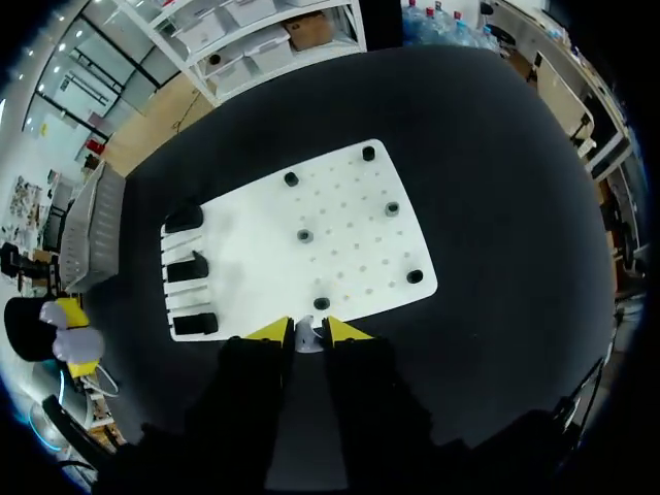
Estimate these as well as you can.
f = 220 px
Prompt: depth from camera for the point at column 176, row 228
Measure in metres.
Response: 0.211 metres

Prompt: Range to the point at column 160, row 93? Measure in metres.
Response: 1.945 metres

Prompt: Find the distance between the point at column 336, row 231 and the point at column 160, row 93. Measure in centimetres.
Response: 353.2 centimetres

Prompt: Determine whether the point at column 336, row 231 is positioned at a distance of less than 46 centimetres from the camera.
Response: Yes

